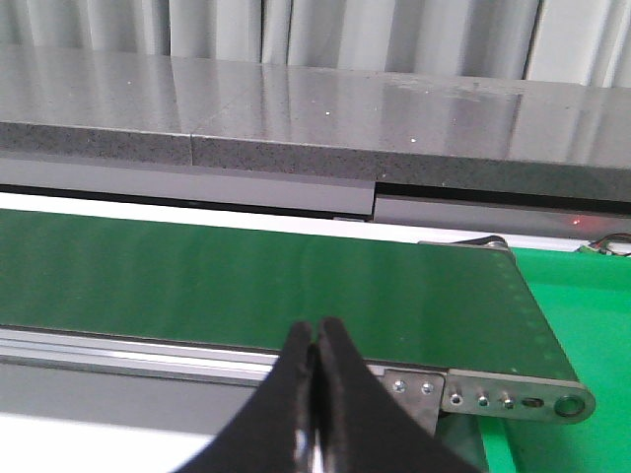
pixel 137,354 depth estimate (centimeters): 29
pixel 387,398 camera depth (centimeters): 8
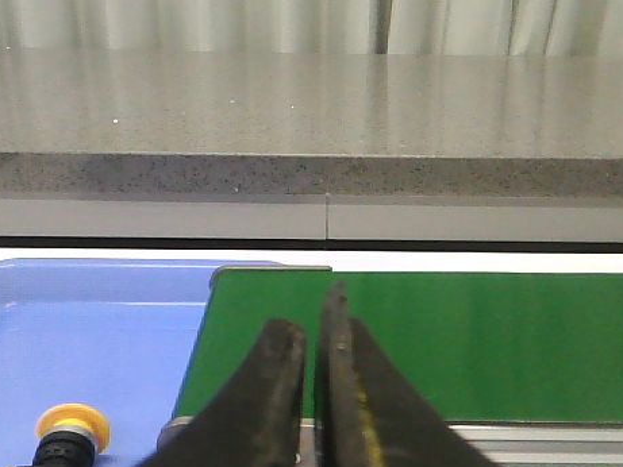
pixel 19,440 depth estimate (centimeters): 39
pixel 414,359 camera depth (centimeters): 35
